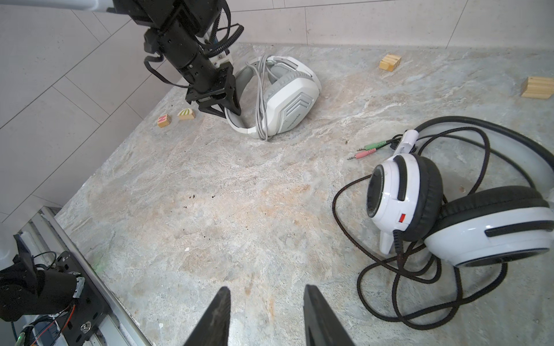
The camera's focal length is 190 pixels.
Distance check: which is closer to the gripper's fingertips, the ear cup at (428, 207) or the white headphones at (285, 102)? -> the ear cup
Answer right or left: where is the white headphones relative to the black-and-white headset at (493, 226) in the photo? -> left
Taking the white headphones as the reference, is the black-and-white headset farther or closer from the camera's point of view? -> closer
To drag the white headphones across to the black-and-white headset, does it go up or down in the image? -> down
